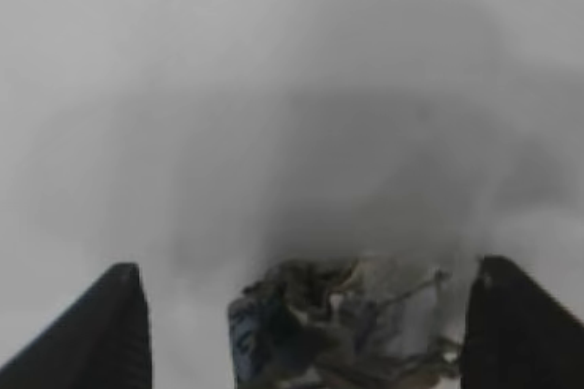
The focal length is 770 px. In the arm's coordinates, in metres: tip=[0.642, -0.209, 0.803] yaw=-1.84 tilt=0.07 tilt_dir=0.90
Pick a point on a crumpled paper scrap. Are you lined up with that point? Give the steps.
Crumpled paper scrap: at (339, 348)
Spot straight below the gripper: (302, 284)
Error right in the picture ≈ 0.006 m
Error up in the picture ≈ -0.004 m
Picture right, in the arm's axes = (cos(yaw), sin(yaw)) = (cos(-1.84), sin(-1.84)) = (-0.266, -0.964)
Picture up, in the arm's axes = (-sin(yaw), cos(yaw)) = (0.964, -0.266)
Move = error right × picture right + error up × picture up = 0.006 × (-0.266, -0.964) + (-0.004) × (0.964, -0.266) = (-0.005, -0.005) m
New position = tip + move = (0.642, -0.209) + (-0.005, -0.005) = (0.637, -0.214) m
Length of the move = √((-0.005)² + (-0.005)²) = 0.007 m
Lined up (within 0.02 m)? 0.007 < 0.02, so yes
